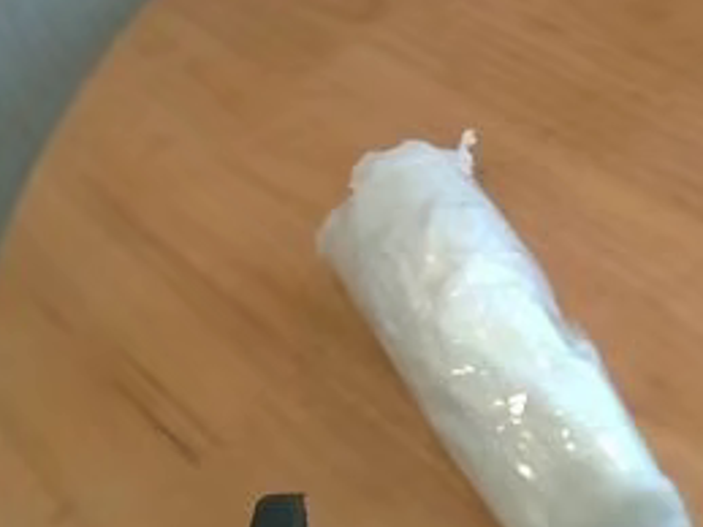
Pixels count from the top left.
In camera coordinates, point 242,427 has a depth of 12 inches.
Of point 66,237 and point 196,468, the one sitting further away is point 66,237.
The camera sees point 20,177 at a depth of 21 inches.
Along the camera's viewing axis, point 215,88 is 16 inches out.
